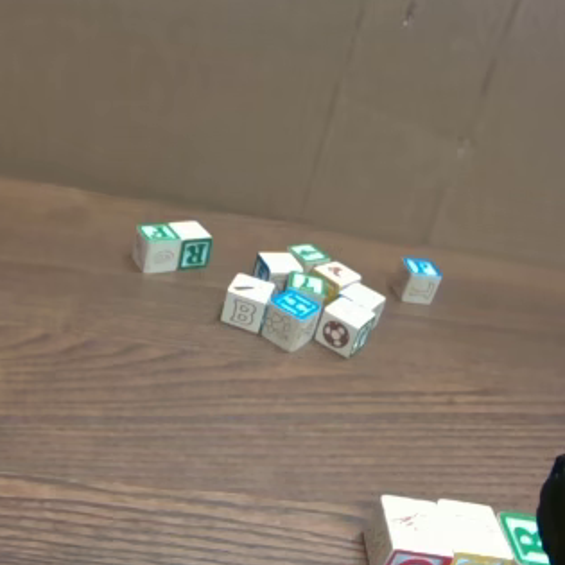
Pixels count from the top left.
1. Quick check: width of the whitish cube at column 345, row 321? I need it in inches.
About 1.4 inches.
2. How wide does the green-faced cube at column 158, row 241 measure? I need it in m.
Probably around 0.037 meters.
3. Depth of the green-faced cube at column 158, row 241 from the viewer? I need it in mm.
475 millimeters, roughly.
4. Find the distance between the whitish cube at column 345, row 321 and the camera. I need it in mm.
It's roughly 426 millimeters from the lens.
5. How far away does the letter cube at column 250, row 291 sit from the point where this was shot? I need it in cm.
I'd estimate 43.6 centimeters.
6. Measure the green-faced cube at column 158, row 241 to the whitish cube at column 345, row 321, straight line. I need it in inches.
approx 6.4 inches
